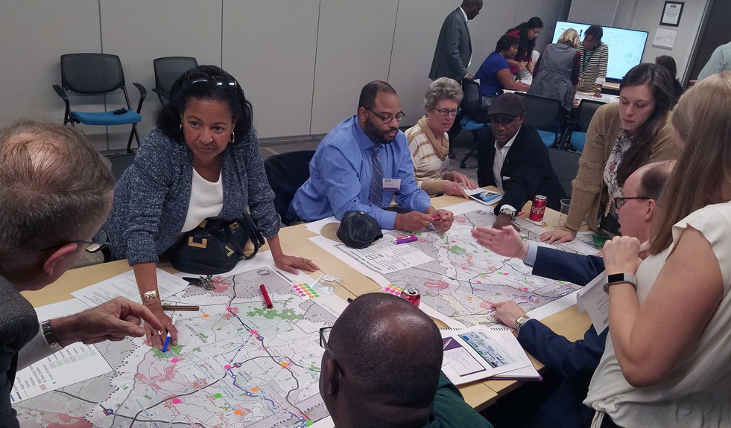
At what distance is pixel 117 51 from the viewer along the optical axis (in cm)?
488

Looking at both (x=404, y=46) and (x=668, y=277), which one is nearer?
(x=668, y=277)

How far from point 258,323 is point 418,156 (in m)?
2.04

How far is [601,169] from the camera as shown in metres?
2.67

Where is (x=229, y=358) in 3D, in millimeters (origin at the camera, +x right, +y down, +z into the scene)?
(-394, 420, 1432)

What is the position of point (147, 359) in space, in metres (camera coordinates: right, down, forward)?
(-0.62, 0.41, 1.39)

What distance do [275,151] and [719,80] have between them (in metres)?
5.31

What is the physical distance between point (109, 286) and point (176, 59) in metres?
4.02

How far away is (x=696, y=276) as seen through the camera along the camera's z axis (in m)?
1.05

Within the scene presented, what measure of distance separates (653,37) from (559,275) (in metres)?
7.96

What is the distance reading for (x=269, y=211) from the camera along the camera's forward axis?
6.67 ft

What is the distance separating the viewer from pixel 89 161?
3.17ft

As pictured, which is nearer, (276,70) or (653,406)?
(653,406)

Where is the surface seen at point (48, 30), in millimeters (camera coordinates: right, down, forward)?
(-2903, -1683, 4486)

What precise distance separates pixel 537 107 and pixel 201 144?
467 centimetres

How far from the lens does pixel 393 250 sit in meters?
2.25

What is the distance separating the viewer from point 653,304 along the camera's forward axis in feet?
3.67

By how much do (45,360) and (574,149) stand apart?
19.3 feet

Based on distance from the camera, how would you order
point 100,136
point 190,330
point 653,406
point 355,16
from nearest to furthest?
point 653,406, point 190,330, point 100,136, point 355,16

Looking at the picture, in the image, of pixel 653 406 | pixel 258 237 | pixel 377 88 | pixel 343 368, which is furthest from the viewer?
pixel 377 88

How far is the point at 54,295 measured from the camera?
162 centimetres

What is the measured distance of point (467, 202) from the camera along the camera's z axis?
9.69ft

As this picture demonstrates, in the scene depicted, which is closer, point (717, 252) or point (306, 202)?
point (717, 252)
